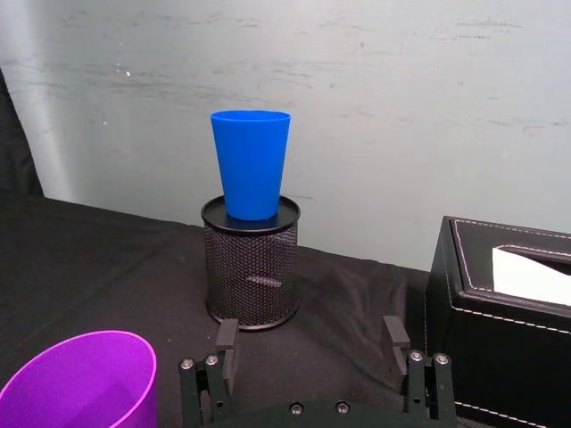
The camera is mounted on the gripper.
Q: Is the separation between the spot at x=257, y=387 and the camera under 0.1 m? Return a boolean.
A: False
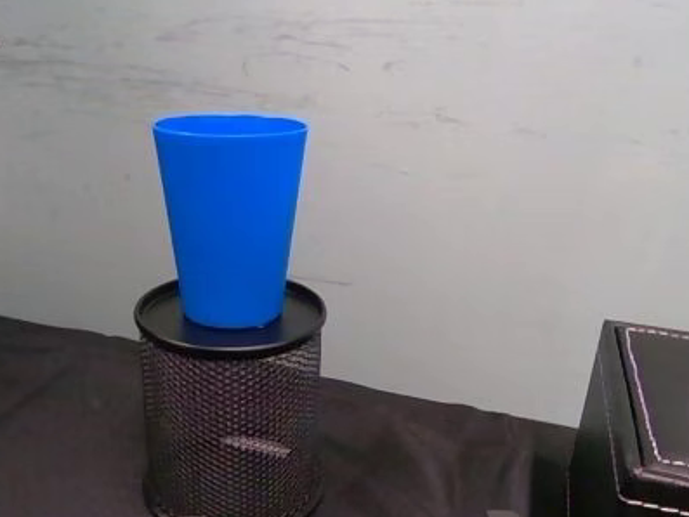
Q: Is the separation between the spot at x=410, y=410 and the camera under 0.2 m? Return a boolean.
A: False
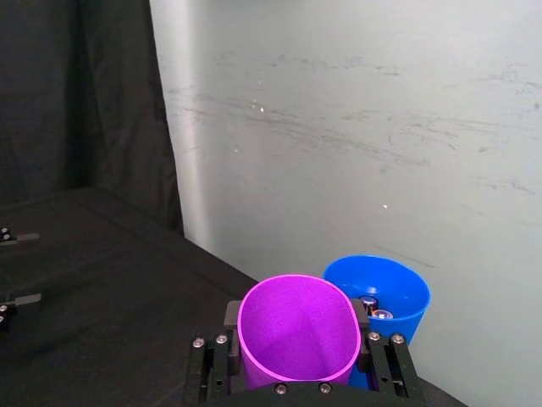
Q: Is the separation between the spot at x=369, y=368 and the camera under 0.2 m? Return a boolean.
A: True
